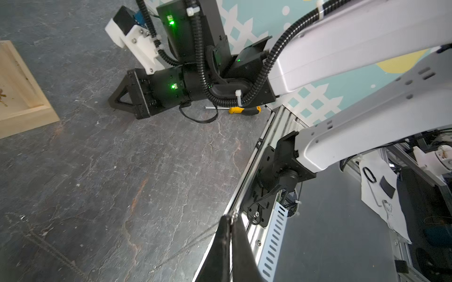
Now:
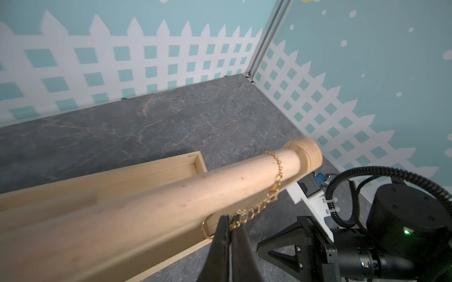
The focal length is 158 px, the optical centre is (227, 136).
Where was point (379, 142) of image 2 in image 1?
[246, 34]
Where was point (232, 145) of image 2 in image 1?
[84, 47]
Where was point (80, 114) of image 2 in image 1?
out of view
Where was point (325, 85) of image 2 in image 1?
out of view
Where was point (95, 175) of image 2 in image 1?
out of view
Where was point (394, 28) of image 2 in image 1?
out of view
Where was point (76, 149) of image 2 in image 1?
out of view
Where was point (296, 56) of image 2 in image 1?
out of view
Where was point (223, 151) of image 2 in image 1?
[69, 52]
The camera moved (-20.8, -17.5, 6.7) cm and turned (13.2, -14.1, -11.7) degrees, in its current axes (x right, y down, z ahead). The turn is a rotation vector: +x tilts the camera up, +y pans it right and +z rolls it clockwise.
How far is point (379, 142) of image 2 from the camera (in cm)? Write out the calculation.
Same point in image 1: (246, 34)
Lens distortion: small, but non-square pixels can throw off triangulation
Depth ~ 46.8 cm
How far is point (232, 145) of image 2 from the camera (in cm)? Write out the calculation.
Same point in image 1: (84, 47)
Lens distortion: small, but non-square pixels can throw off triangulation
Depth ~ 41.4 cm
